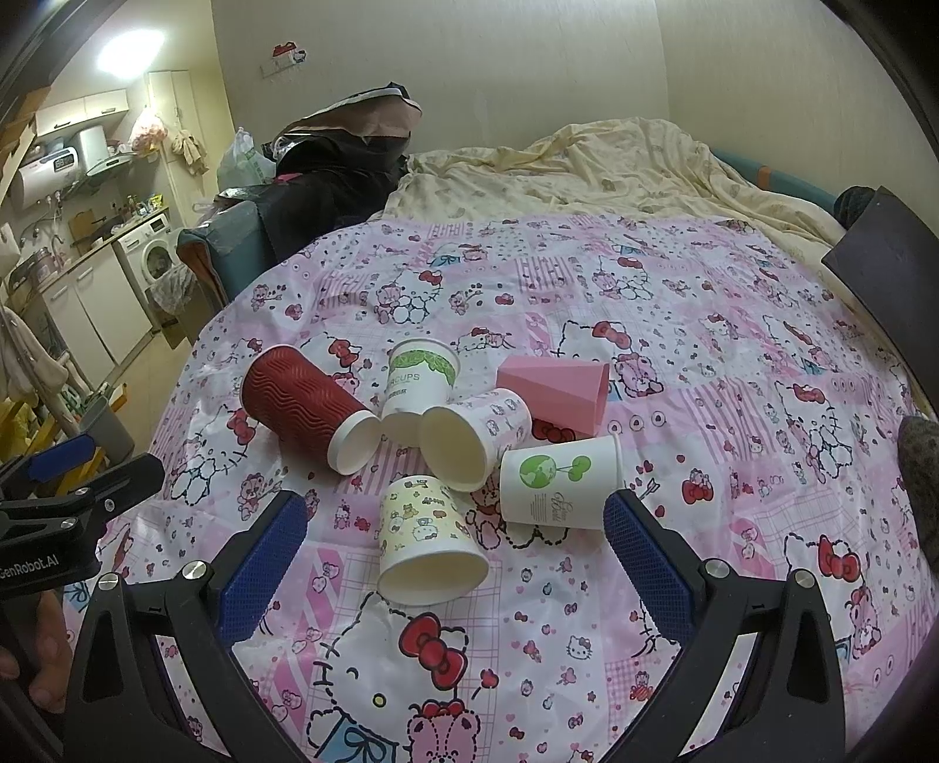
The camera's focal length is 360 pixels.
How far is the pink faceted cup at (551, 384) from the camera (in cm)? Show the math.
True span ≈ 5.6 cm
Edge pixels: (547, 422), (555, 358)
Span in pixels = √((555 − 547)² + (422 − 358)²) = 64 px
Distance from the camera = focal length × true span ÷ span in pixels = 360 × 5.6 ÷ 64 = 31.5 cm
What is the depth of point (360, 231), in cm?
67.7
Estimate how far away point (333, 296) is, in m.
0.54
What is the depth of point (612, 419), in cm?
31.7
